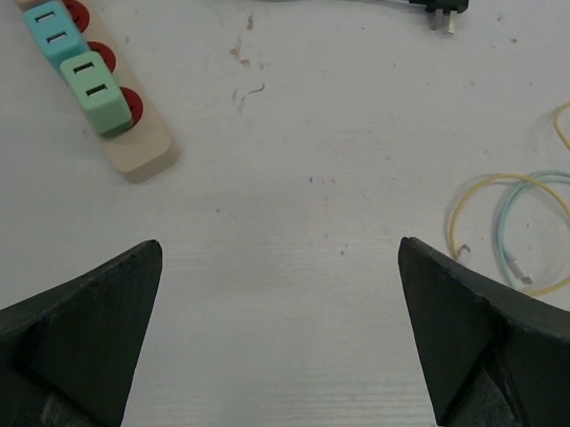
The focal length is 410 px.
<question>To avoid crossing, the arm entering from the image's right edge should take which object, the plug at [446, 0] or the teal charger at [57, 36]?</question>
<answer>The plug</answer>
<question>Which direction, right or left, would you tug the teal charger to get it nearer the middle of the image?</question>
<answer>Right</answer>
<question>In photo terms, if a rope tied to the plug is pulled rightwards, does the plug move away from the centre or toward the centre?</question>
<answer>Away from the centre</answer>
